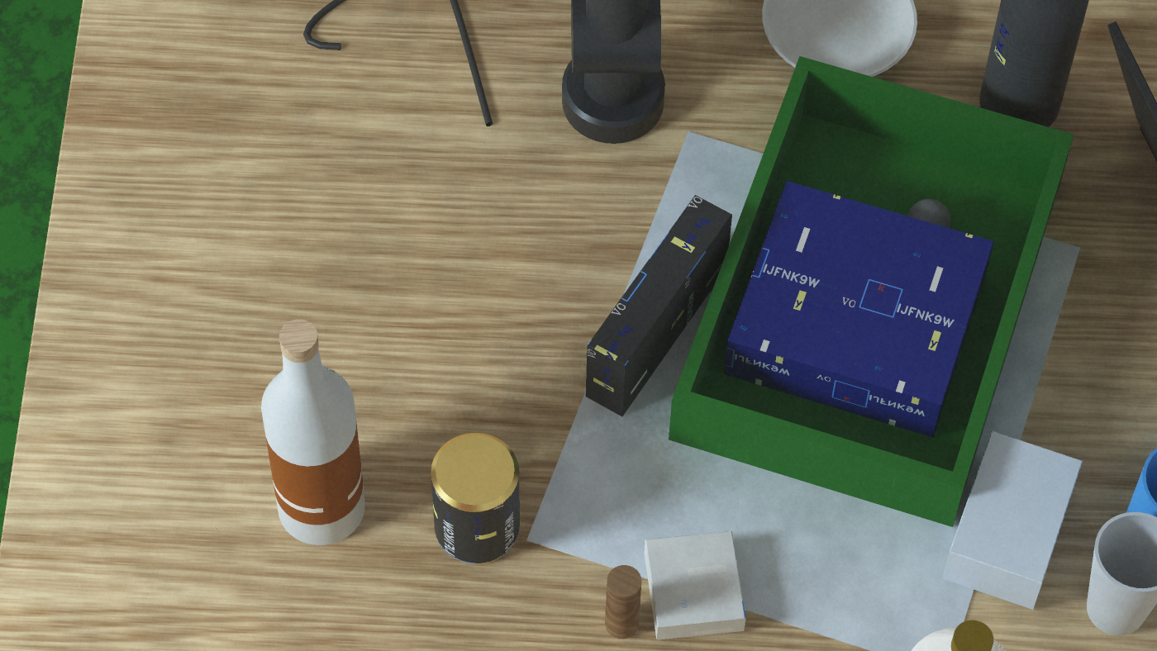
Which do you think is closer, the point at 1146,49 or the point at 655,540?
the point at 655,540

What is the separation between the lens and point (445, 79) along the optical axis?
2.893 metres

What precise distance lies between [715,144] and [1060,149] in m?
0.321

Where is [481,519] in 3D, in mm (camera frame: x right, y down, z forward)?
(-81, 162, 2564)

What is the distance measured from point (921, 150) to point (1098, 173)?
0.166 m

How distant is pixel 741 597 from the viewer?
102.31 inches

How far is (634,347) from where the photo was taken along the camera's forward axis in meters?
2.641

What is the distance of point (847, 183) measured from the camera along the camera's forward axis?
2.835 meters

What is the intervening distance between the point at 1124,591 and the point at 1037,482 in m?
0.146

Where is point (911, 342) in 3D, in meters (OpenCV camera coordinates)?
(0.292, 0.015, 2.682)

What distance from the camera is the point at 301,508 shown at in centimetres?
259.2

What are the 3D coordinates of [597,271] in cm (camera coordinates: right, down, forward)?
(1.8, -4.9, 279.1)

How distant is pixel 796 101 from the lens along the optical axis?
2.793 meters

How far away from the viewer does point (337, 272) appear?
2.787 m

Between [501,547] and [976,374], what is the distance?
460 millimetres

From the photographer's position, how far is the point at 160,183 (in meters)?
2.831

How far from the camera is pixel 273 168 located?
9.323ft

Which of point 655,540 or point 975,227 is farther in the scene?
point 975,227

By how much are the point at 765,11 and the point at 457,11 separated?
0.963ft

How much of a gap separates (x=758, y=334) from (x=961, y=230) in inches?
9.89
